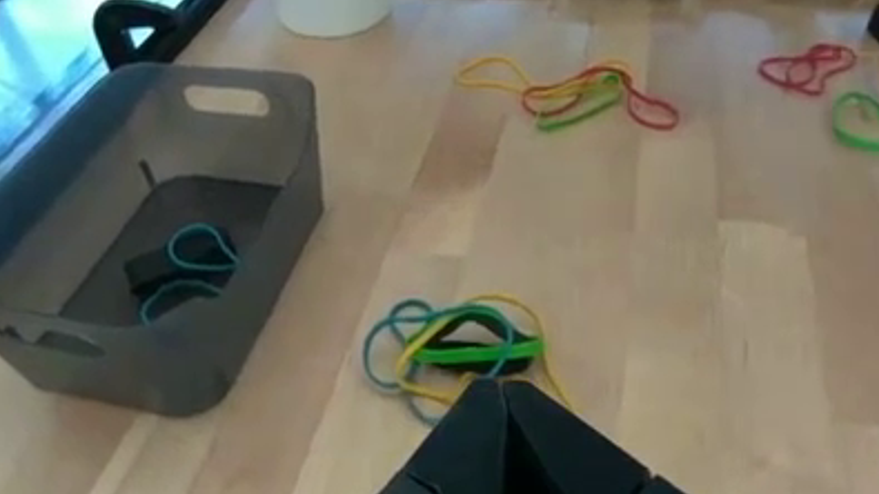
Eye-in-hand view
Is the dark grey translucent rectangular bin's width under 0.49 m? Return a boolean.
True

